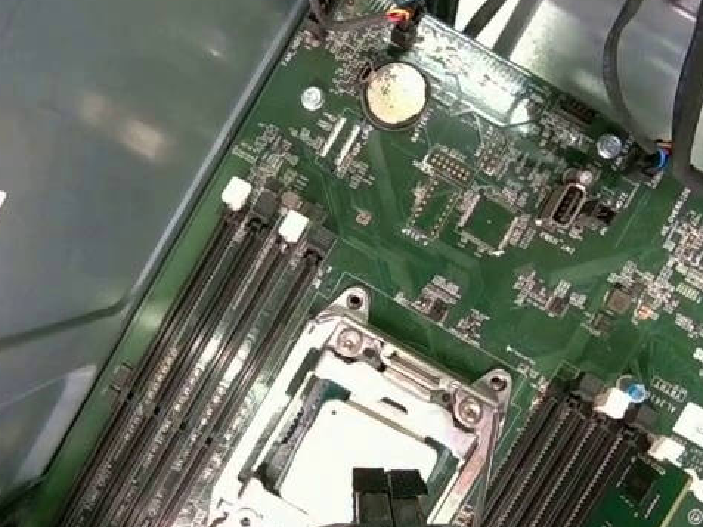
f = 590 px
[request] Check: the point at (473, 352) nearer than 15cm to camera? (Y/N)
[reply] N.
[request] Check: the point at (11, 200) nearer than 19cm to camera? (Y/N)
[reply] Y.
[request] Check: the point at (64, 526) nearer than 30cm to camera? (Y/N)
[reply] Y.
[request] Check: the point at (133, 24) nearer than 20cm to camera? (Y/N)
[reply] Y.
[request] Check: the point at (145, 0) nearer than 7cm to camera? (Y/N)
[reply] N.
